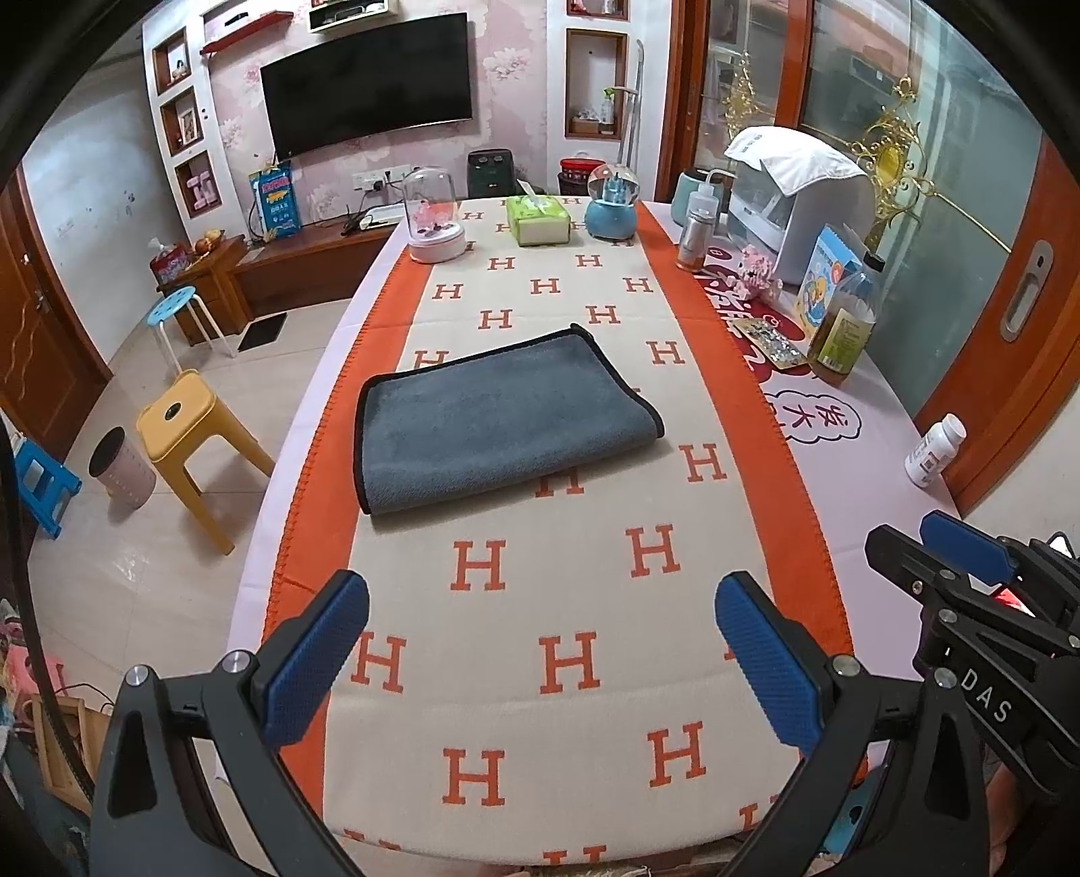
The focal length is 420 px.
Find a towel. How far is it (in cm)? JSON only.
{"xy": [499, 422], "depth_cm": 41.9}
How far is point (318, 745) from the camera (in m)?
0.24
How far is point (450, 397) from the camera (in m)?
0.45
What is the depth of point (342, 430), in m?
0.43
